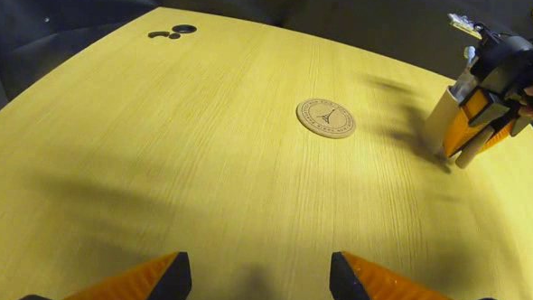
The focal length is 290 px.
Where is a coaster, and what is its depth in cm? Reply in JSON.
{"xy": [325, 117], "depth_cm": 42.8}
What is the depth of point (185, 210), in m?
0.265
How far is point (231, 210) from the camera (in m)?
0.277
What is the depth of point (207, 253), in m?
0.233
